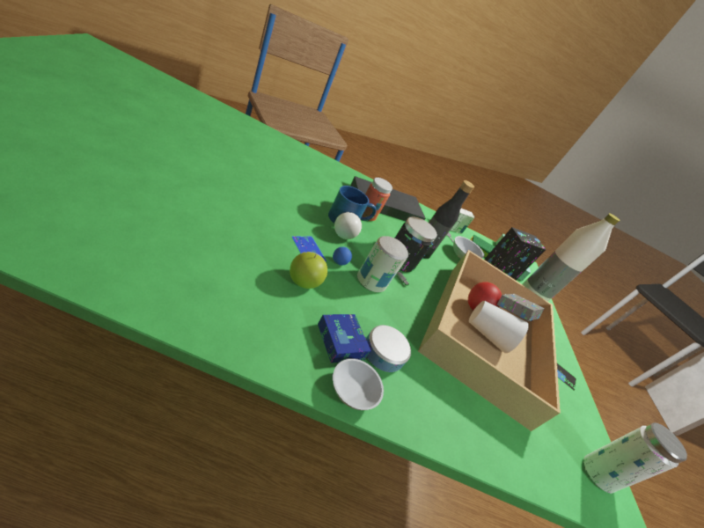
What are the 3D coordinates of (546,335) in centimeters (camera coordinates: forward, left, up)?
(86.4, -46.8, -17.2)

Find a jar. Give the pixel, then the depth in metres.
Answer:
(634, 458), 0.607 metres

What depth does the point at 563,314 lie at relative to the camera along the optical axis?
2.504m

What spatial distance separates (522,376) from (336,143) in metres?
1.386

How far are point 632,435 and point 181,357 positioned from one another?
760 mm

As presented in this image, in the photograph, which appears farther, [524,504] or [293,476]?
[293,476]

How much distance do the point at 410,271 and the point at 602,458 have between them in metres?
0.523

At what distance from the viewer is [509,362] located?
0.817 metres

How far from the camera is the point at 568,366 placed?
0.909 meters

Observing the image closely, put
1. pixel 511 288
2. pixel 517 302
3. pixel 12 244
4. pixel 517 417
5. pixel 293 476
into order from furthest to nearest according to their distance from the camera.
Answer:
pixel 293 476
pixel 511 288
pixel 517 302
pixel 517 417
pixel 12 244

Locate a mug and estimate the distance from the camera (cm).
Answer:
(348, 206), 90.4 cm

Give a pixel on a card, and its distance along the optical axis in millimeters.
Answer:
(307, 245), 825 millimeters

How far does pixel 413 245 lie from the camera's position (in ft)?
2.808

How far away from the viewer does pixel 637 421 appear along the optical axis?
193.9 centimetres

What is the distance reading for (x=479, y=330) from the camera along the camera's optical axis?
0.825 meters

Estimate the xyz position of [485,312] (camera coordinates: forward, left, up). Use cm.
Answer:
(80.1, -29.7, -10.9)

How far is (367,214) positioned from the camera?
1.007 metres

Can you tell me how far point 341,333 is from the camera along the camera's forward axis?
63.5 cm

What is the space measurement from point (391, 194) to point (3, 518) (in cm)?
120.3

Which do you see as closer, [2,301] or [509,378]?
[509,378]
